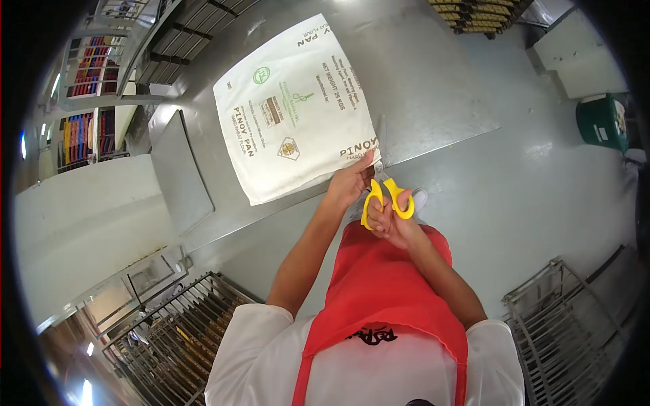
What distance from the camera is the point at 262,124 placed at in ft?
1.666

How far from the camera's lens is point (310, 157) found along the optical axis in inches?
19.65

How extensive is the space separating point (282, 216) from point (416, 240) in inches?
45.76

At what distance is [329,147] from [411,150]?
0.632 feet

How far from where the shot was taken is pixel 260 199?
549mm

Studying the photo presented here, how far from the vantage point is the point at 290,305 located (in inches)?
15.55

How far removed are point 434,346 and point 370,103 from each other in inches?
18.62

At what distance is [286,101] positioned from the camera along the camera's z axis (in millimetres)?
469

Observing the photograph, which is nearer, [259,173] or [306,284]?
[306,284]

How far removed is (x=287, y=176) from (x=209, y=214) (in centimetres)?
39.2

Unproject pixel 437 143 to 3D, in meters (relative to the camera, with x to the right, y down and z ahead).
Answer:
(0.233, -0.164, 0.413)

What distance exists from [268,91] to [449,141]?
0.481 metres

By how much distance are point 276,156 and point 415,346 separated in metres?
0.516

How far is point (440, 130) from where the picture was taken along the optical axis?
402 mm

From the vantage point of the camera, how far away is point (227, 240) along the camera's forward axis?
188.7cm

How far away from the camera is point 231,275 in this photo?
2.272m

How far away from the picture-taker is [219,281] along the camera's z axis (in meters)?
2.257

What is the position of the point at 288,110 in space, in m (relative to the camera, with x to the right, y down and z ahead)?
(-0.121, -0.268, 0.477)

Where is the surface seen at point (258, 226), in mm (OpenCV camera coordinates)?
(-607, 90, 1554)
